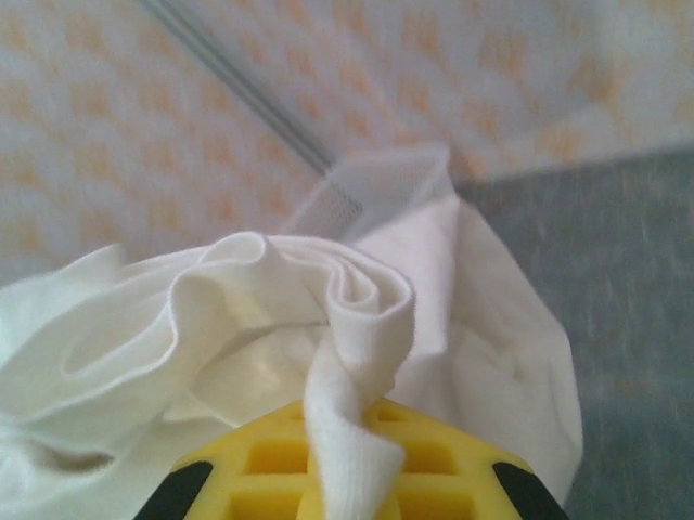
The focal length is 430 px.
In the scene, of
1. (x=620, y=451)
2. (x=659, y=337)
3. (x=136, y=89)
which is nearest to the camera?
(x=620, y=451)

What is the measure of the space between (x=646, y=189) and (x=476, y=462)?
0.432m

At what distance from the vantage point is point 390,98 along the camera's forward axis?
575 millimetres

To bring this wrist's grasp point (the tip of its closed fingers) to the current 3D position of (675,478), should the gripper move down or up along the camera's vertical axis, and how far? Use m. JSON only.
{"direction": "down", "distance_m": 0.098}

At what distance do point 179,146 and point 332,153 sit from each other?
0.267 metres

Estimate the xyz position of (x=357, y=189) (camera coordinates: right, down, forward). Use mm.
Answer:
(11, -125, 786)

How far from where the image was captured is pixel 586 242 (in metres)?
0.408

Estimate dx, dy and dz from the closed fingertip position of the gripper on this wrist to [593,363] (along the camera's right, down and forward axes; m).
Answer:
(0.189, 0.049, 0.236)

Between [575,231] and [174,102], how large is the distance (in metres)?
0.615

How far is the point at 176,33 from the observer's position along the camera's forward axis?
671mm

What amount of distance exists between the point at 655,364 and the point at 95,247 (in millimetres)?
690

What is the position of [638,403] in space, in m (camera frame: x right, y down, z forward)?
(0.198, 0.102, 0.290)

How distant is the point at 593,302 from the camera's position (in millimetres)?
362

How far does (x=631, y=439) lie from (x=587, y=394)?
4.3cm

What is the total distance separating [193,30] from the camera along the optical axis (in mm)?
672

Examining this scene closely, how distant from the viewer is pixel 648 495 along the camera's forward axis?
0.840 ft

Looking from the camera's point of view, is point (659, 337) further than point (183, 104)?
No

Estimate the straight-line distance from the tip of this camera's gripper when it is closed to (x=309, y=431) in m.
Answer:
0.025

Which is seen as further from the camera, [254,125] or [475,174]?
[254,125]

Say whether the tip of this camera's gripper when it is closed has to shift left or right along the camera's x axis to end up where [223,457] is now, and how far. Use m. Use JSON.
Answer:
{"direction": "left", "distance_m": 0.020}

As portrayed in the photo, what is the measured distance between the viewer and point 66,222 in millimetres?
609

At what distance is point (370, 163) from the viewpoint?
702 mm

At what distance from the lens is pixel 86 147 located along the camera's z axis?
2.032 ft

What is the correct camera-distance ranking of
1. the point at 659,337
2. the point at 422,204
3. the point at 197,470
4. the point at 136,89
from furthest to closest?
the point at 136,89 → the point at 422,204 → the point at 659,337 → the point at 197,470

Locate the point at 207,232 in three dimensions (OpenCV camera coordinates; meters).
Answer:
(-0.243, -0.041, 0.715)

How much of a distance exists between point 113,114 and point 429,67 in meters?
0.475
